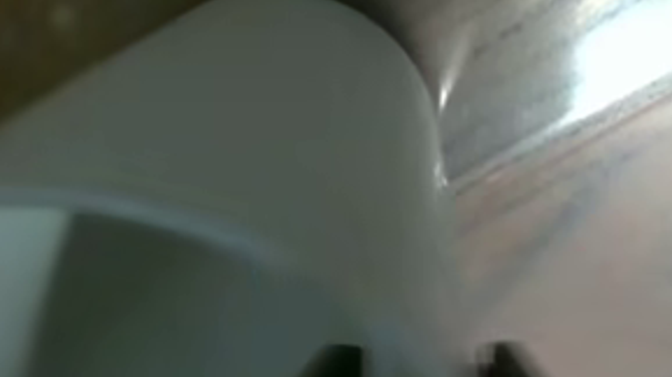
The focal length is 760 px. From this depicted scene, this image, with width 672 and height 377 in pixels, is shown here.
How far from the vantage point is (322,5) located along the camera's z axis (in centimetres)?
13.5

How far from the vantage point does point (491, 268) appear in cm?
17.5

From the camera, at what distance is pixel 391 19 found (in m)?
0.14

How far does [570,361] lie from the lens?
193mm

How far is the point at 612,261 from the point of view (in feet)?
0.56

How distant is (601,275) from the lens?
172 millimetres

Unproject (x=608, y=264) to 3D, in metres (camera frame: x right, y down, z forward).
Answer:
(0.062, 0.017, 0.170)

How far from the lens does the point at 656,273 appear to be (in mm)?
170

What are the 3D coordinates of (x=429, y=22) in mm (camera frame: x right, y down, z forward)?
(17, -31, 137)

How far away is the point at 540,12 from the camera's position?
0.434ft

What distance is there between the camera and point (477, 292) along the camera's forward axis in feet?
0.59

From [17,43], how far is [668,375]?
0.561 feet

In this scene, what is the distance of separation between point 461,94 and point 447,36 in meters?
0.01

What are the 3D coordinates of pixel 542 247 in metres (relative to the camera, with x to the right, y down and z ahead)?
(0.047, 0.013, 0.169)
